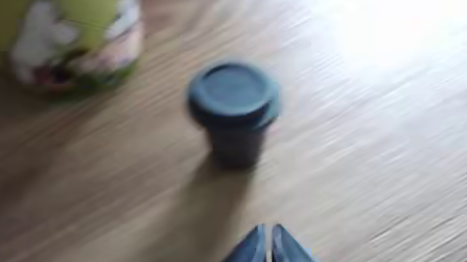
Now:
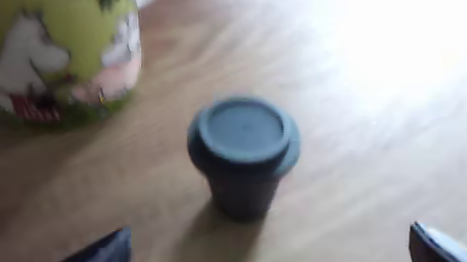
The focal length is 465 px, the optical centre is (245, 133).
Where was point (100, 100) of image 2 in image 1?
[108, 70]
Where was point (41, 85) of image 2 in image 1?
[56, 58]
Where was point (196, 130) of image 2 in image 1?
[192, 90]
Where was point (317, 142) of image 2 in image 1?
[301, 101]
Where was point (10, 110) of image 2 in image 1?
[32, 81]
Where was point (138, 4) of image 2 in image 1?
out of view
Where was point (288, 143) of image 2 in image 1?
[269, 100]
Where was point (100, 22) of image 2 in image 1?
[104, 0]
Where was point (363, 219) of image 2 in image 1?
[339, 165]
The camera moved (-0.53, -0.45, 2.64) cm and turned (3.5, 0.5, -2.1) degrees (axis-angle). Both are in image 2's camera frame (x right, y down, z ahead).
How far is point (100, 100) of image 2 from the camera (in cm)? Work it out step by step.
Match in image 1: (108, 70)
Lens distortion: small
Without the rotation = (108, 70) rotated by (-3.5, -0.5, 2.1) degrees = (106, 94)
Parallax in x = 106 - 100 = 6 px, too small to triangulate
Depth by eye: about 19.2 cm
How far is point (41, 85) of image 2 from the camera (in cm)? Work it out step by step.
Match in image 1: (56, 58)
Lens distortion: small
Without the rotation = (56, 58) rotated by (-3.5, -0.5, 2.1) degrees = (55, 80)
Parallax in x = 55 - 41 = 14 px
Pixels from centre = 55 - 245 = -190 px
Depth = (focal length * move right - pixels from centre * move ahead) / parallax = (465 * (-0.53) - (-190) * 2.64) / 14 = (-246.45 - (-501.6)) / 14 = 255.15 / 14 = 18.2 cm
